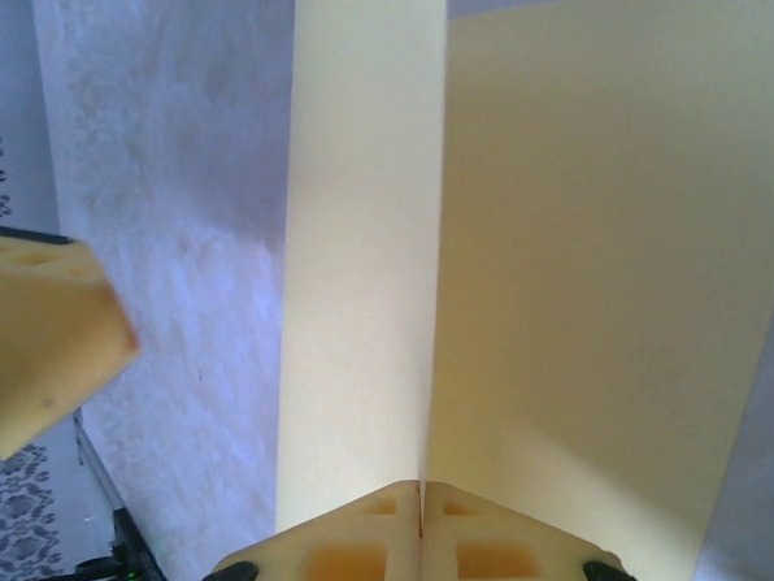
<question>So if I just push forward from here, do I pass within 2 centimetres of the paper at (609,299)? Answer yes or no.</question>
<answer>no</answer>
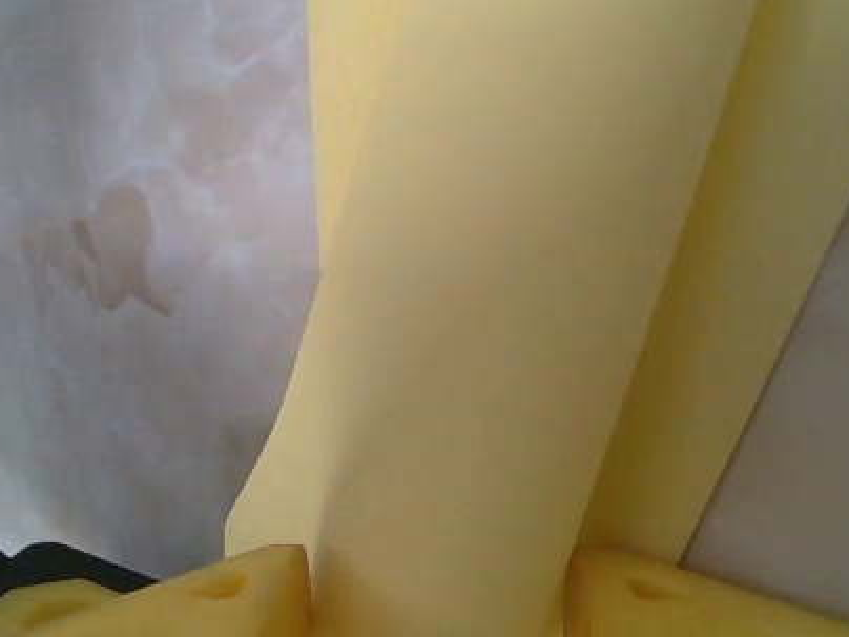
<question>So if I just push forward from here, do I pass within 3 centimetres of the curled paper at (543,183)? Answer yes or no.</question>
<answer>no</answer>
